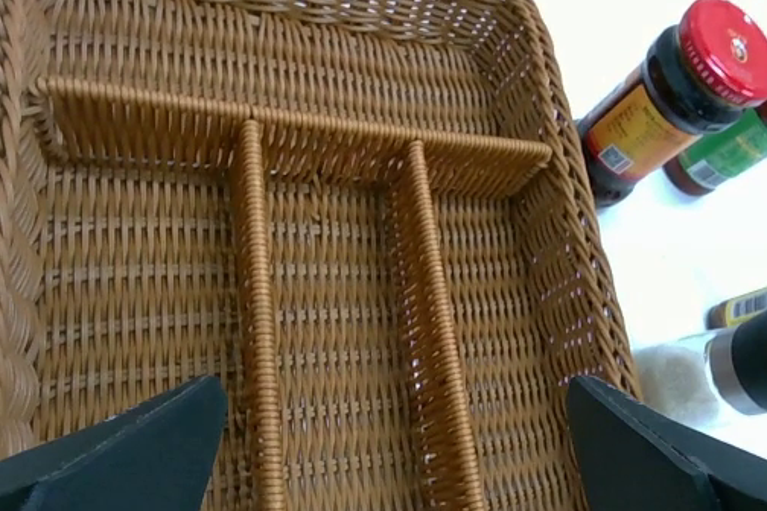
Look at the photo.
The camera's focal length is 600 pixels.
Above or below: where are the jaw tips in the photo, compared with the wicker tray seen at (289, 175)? below
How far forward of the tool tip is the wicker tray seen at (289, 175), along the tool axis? 182 millimeters
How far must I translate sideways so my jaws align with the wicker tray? 61 millimeters left
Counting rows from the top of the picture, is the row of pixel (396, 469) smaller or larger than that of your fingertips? larger
